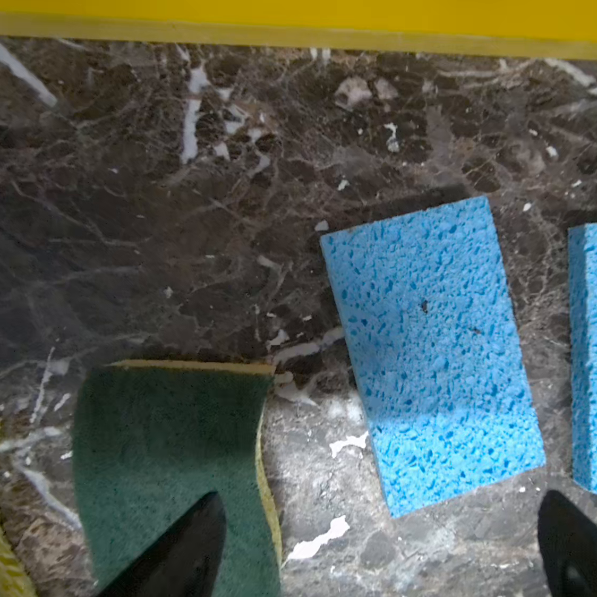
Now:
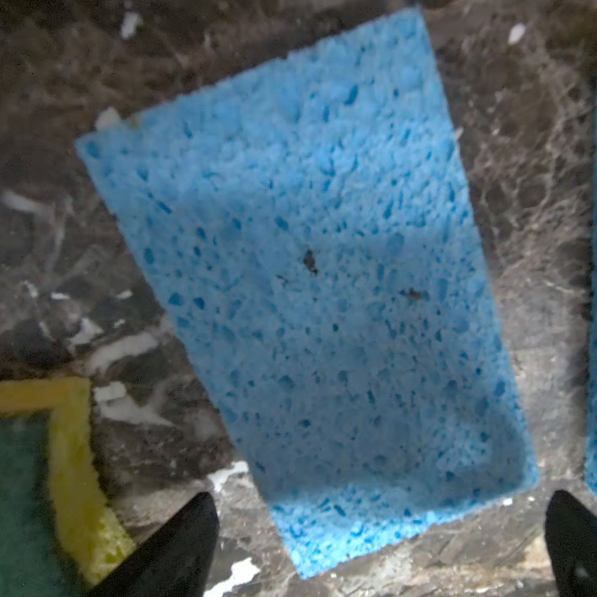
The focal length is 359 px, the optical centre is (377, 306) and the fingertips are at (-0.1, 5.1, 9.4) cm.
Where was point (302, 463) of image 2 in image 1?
[404, 430]
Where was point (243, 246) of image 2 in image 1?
[392, 295]
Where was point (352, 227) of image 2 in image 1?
[447, 291]
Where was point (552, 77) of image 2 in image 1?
[545, 228]
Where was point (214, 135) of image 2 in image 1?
[387, 240]
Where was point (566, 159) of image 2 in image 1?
[553, 269]
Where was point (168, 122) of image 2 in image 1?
[367, 232]
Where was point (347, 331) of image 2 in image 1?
[439, 347]
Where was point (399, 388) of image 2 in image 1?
[465, 386]
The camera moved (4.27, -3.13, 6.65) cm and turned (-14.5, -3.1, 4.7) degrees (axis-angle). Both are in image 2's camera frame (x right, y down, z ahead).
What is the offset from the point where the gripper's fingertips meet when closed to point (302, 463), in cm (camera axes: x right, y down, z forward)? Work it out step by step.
In image 1: (404, 430)
Lens distortion: small
Without the rotation = (404, 430) rotated by (14.5, 3.1, -4.7) degrees = (428, 332)
Shift in y = 332 - 463 = -131 px
Pixels from centre = 332 - 306 = 26 px
Depth = (focal length · move down - pixels from centre · move ahead) / shift = (359 · (-3.13) - 26 · 6.65) / (-131) = (-1123.67 - 172.9) / (-131) = -1296.57 / (-131) = 9.9 cm
Right of the camera ≈ -2.1 cm
Down from the camera ≈ 4.0 cm
From the fingertips = (right, down, depth) - fingertips = (-2.1, 4.0, 9.9) - (-0.1, 5.1, 9.4) = (-2.0, -1.1, 0.5) cm
Between the fingers? maybe
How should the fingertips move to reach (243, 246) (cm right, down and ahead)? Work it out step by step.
In image 1: (392, 295)
Lens distortion: small
Without the rotation = (392, 295) rotated by (14.5, 3.1, -4.7) degrees = (408, 199)
Shift in x = 408 - 243 = 165 px
Pixels from centre = 408 - 377 = 31 px
Depth = (focal length · move right - pixels from centre · move ahead) / shift = (359 · 4.27 - 31 · 6.65) / 165 = (1532.93 - 206.15) / 165 = 1326.78 / 165 = 8.0 cm
Right of the camera = (x - centre x) · depth / focal length = (243 - 377) · 8.0 / 359 = -3.0 cm
Down from the camera = (y - centre y) · depth / focal length = (246 - 306) · 8.0 / 359 = -1.3 cm
From the fingertips = (right, down, depth) - fingertips = (-3.0, -1.3, 8.0) - (-0.1, 5.1, 9.4) = (-2.9, -6.4, -1.4) cm
Between the fingers? no
